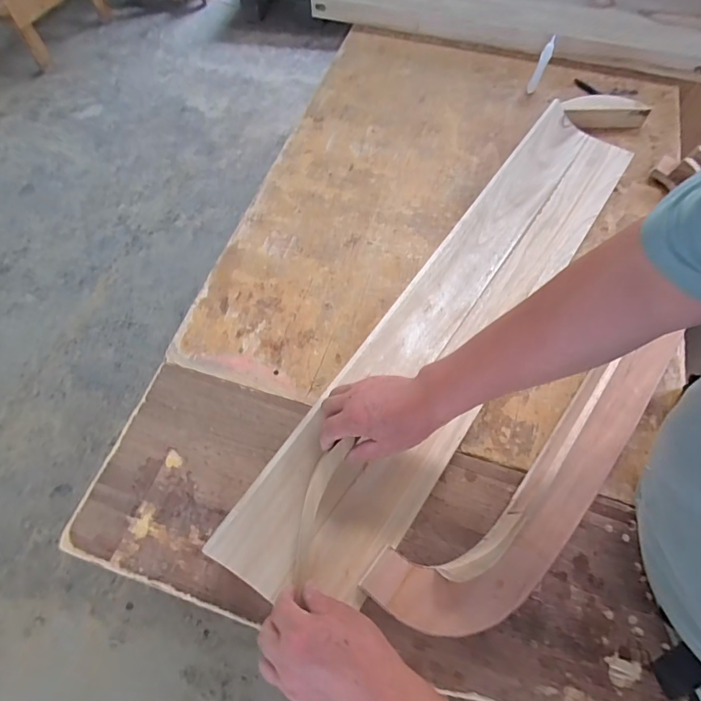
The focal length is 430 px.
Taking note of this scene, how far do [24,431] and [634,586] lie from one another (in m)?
1.65

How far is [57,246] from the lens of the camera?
1.81 meters

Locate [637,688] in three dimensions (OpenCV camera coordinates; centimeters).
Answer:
(31.0, 36.6, 46.7)

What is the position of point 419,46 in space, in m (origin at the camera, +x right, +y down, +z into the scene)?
(0.174, -0.762, 1.082)

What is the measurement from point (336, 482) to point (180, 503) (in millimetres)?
211

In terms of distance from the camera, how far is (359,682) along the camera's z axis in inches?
13.89

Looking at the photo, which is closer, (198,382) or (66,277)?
(198,382)

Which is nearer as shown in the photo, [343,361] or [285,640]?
[285,640]

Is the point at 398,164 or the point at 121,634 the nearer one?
the point at 398,164

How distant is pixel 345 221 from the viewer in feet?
2.57

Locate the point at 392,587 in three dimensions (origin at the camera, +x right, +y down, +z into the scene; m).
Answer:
(0.044, 0.251, 0.458)

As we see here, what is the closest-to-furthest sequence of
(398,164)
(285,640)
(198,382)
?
(285,640), (198,382), (398,164)

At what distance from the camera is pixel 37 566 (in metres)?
1.21

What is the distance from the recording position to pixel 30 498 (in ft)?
4.29

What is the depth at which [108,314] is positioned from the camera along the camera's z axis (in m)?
1.63

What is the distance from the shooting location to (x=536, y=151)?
0.77 meters

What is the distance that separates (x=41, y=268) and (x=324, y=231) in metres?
1.57

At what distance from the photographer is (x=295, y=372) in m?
0.64

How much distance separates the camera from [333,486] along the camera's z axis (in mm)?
514

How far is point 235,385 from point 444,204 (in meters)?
0.50

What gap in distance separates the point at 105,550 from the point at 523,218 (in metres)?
0.78

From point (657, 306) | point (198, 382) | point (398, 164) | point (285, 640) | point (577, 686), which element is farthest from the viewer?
point (398, 164)

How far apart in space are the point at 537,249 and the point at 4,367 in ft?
5.87
